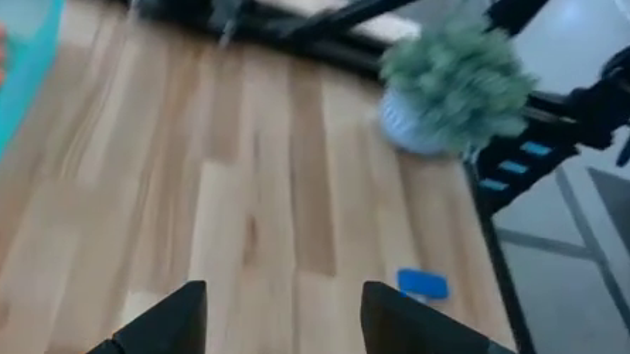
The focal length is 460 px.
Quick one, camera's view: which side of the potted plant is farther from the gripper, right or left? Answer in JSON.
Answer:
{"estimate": "right"}
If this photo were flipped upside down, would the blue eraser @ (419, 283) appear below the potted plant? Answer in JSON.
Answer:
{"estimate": "no"}
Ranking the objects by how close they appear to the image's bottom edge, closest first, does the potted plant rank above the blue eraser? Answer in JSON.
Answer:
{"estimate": "no"}
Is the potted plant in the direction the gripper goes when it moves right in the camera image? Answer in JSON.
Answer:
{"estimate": "yes"}
